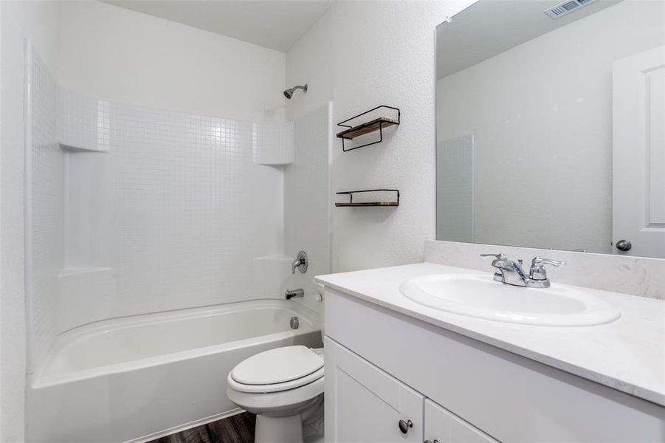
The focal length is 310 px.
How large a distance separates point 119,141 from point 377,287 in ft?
6.66

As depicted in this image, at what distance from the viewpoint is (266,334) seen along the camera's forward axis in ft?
7.85

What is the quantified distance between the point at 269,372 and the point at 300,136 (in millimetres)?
1664

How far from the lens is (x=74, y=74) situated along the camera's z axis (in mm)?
1887

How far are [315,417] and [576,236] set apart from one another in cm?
138

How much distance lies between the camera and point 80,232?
1.91 m

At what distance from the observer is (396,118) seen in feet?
4.84

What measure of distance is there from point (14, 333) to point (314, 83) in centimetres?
206

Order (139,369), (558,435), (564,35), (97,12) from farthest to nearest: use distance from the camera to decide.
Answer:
1. (97,12)
2. (139,369)
3. (564,35)
4. (558,435)

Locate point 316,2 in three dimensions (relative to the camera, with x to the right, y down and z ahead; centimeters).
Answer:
(-10, -141, 196)

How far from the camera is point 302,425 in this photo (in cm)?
144

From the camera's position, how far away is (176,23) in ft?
7.20

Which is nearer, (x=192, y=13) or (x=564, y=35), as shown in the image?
(x=564, y=35)

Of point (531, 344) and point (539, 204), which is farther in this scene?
point (539, 204)

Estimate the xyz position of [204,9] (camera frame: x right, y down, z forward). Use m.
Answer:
(-0.86, -1.42, 2.05)

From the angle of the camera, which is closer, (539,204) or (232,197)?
(539,204)

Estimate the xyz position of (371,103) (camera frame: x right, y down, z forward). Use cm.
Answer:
(21, -64, 165)

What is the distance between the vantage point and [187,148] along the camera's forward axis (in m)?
2.22

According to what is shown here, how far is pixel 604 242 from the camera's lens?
841 millimetres

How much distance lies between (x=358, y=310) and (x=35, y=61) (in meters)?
1.75

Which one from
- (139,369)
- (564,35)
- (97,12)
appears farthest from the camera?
(97,12)

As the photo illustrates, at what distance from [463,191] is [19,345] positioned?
1.85m

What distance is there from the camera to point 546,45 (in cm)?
96
